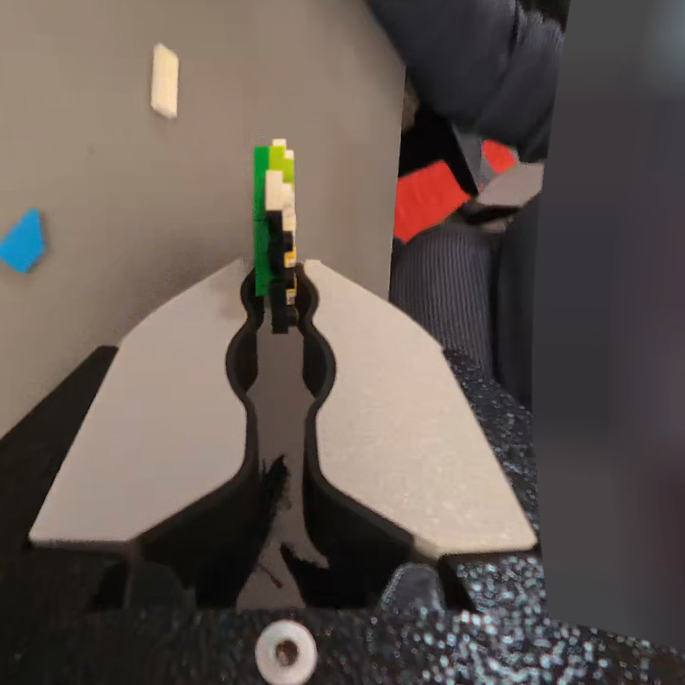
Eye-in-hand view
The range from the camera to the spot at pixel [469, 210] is 100.1 inches.
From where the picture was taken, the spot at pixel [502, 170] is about 64.6 inches away.
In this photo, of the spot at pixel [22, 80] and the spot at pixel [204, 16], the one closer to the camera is the spot at pixel [22, 80].
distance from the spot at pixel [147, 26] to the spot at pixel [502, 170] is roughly 64.7 inches
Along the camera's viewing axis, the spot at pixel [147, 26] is 6.4 inches out.
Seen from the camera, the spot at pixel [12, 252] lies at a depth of 4.4 inches.
